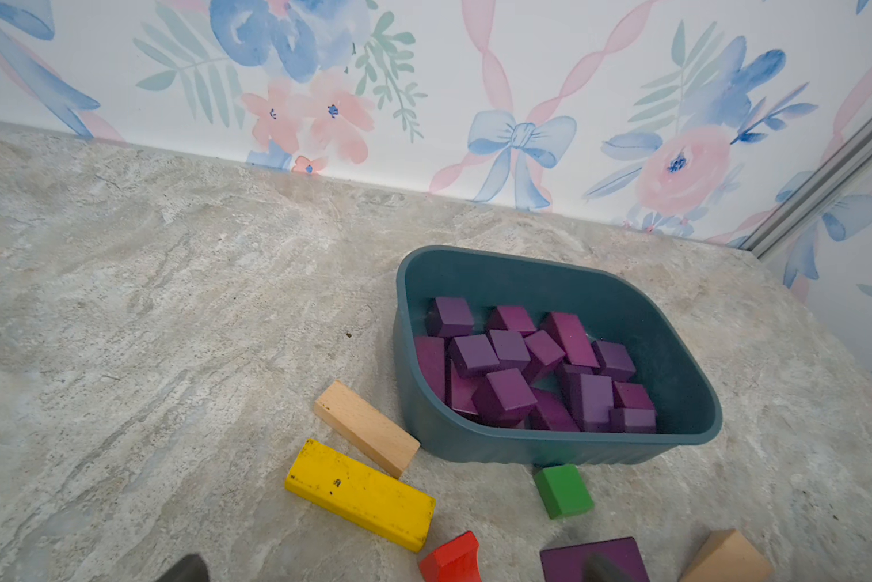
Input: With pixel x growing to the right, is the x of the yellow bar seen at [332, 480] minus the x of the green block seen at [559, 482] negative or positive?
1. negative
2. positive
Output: 1.
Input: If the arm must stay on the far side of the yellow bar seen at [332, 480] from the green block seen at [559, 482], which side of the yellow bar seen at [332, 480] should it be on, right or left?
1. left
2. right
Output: 1.
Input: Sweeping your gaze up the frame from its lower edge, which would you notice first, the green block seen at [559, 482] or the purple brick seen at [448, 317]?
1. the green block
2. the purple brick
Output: 1.
